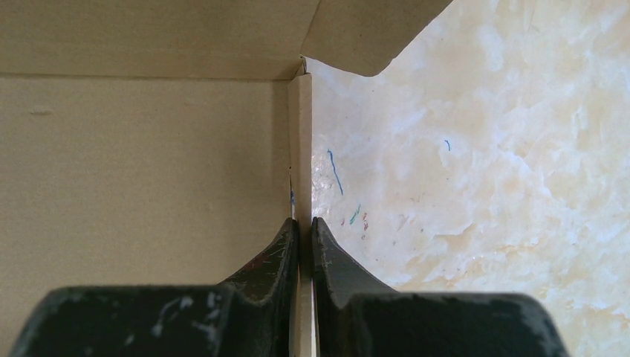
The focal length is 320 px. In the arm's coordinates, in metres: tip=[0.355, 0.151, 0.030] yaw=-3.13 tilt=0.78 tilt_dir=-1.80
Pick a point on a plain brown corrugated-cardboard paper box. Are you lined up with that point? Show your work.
Plain brown corrugated-cardboard paper box: pixel (156, 88)
Where the gripper would land if lowered vertically: (300, 218)
Offset right in the image ≈ -0.063 m
Offset up in the image ≈ 0.060 m
Image right, in the arm's axes = (cos(yaw), sin(yaw)) = (cos(-3.13), sin(-3.13)) = (-1.000, -0.012)
Image up, in the arm's axes = (-sin(yaw), cos(yaw)) = (0.012, -1.000)
Move = offset right × image right + offset up × image up = -0.063 × (-1.000, -0.012) + 0.060 × (0.012, -1.000) = (0.064, -0.059) m
Goal = tip + move = (0.355, 0.151) + (0.064, -0.059) = (0.419, 0.092) m
Distance to move = √(0.064² + (-0.059)²) = 0.087 m
Lined up (within 0.02 m)? 0.087 ≥ 0.02, so no
